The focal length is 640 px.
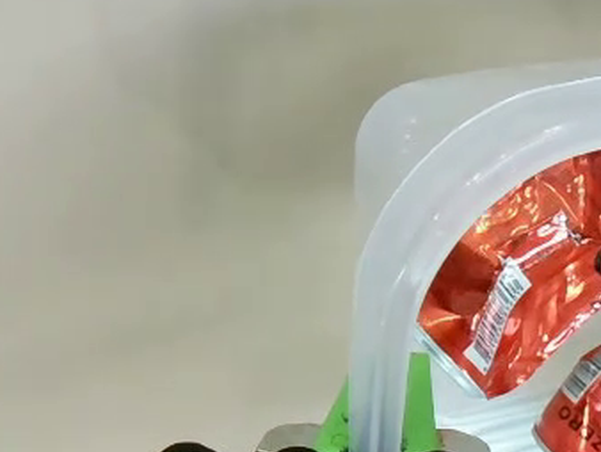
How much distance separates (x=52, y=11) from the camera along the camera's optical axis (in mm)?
286

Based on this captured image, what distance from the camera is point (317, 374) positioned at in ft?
1.238

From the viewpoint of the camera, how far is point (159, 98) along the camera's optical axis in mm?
309

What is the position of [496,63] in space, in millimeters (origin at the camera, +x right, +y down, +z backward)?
(103, -86, -322)

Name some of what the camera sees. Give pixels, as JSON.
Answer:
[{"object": "tub", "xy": [523, 86]}]

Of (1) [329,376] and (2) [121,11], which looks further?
(1) [329,376]

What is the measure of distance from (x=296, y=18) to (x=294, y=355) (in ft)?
0.617

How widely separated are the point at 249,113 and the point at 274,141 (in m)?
0.019

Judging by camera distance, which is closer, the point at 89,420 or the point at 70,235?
the point at 70,235

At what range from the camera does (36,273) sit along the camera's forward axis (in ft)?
1.092

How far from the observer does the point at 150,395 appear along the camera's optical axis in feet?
1.212

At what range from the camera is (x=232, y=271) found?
1.136 ft

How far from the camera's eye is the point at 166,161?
0.320 metres

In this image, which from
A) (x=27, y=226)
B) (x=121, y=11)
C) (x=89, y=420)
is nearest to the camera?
(x=121, y=11)

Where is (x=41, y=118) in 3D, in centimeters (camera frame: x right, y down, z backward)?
(-13.0, -5.4, -30.4)

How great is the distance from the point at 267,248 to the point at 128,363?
0.107 meters

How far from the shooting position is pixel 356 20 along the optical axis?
0.306 metres

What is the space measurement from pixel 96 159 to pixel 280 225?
101mm
